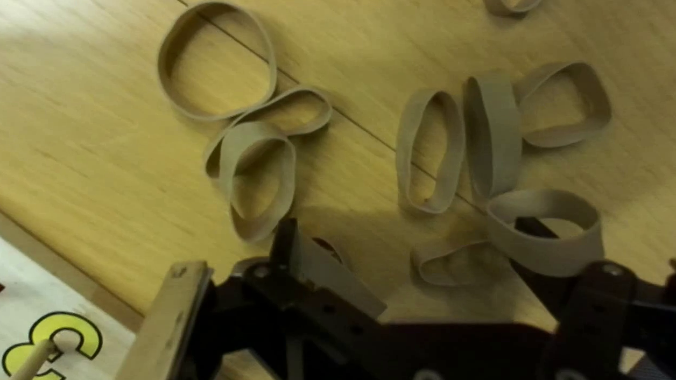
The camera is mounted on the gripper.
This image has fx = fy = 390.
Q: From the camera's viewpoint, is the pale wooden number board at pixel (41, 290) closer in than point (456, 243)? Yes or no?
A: yes
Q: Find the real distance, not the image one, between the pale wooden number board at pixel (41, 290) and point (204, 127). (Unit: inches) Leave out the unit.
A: 3.5
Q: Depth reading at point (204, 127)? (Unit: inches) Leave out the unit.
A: 6.1
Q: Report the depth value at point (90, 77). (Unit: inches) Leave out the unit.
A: 5.6
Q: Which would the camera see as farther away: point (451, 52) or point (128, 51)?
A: point (451, 52)
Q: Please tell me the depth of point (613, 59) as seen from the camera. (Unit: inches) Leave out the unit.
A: 6.9
